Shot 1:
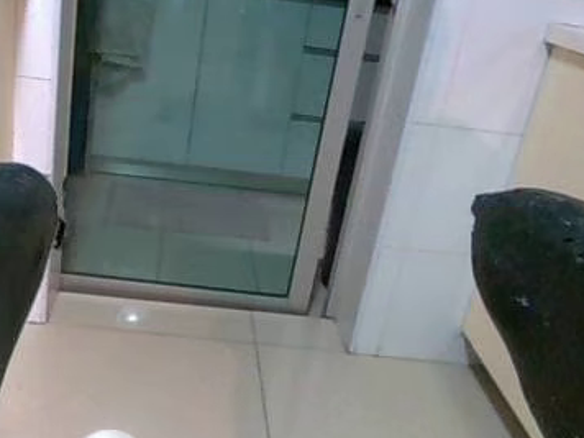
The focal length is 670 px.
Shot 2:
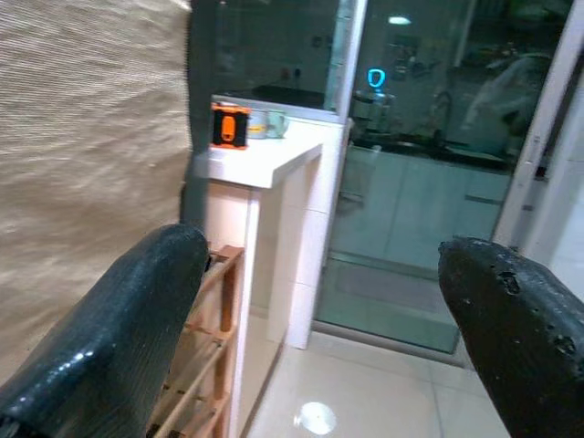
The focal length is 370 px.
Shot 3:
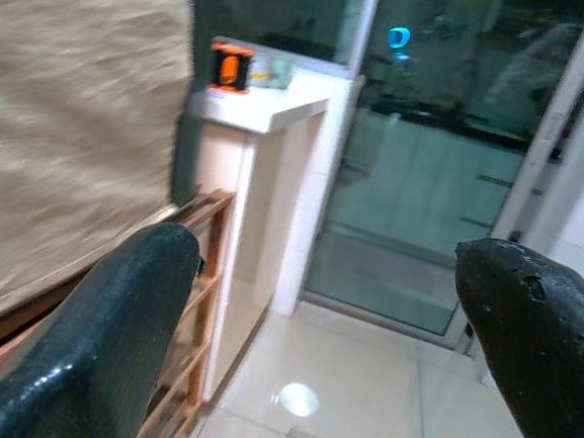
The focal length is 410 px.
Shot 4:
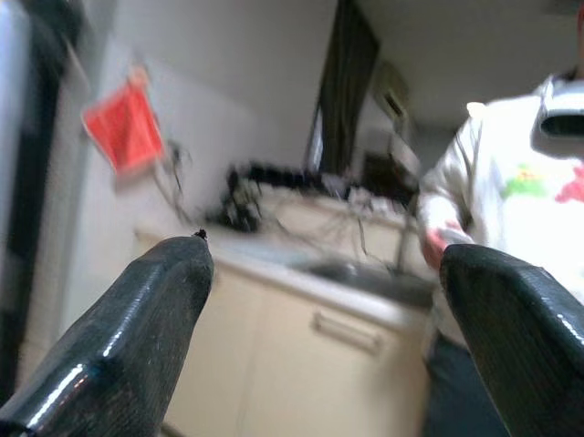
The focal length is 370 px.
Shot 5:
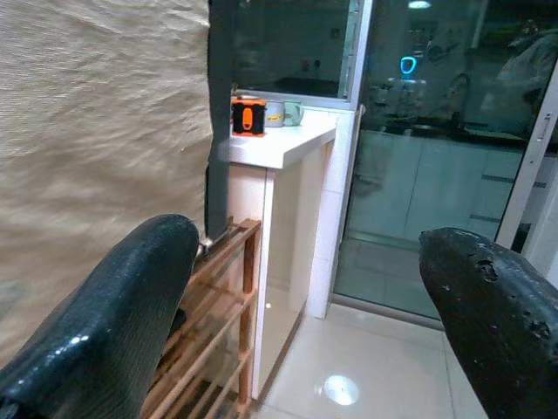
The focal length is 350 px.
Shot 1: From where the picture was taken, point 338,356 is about 138 centimetres away.
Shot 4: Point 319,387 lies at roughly 93 centimetres from the camera.
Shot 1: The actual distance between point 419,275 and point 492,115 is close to 33 centimetres.
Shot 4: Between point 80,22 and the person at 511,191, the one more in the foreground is the person at 511,191.
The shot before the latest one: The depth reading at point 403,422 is 84 centimetres.
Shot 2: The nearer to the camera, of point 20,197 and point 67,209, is point 20,197.
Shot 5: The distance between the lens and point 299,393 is 101 centimetres.
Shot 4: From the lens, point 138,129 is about 105 centimetres away.
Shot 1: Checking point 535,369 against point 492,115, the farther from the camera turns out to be point 492,115.
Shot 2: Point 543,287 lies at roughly 7 centimetres from the camera.
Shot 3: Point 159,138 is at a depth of 47 centimetres.
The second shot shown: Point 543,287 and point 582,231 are 113 centimetres apart.
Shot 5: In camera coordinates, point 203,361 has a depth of 66 centimetres.
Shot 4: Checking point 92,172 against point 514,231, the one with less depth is point 514,231.
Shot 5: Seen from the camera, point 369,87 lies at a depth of 114 centimetres.
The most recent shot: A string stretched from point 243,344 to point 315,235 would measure 43 centimetres.
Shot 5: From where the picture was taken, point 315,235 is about 115 centimetres away.
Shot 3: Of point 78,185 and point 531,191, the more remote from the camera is point 531,191.
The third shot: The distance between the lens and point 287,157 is 94 centimetres.
